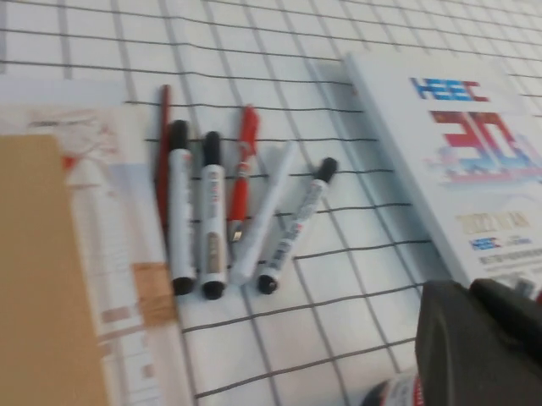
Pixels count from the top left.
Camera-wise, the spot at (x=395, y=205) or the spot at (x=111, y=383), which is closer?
the spot at (x=111, y=383)
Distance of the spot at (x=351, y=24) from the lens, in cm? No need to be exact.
around 62 cm
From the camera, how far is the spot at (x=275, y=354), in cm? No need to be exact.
around 33 cm
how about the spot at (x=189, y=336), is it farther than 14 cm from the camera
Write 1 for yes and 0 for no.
1
